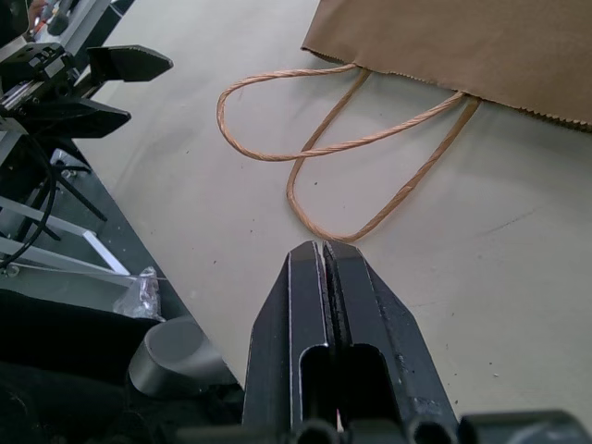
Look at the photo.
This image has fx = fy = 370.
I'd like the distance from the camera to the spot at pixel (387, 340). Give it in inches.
Maybe 2.5 inches.
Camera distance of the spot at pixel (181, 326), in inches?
Approximately 16.7 inches.
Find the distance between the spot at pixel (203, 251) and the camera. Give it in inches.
It's roughly 9.0 inches from the lens.
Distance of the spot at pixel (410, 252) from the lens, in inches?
The depth is 6.0 inches.
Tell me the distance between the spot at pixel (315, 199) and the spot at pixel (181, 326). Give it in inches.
My estimate is 11.9 inches.
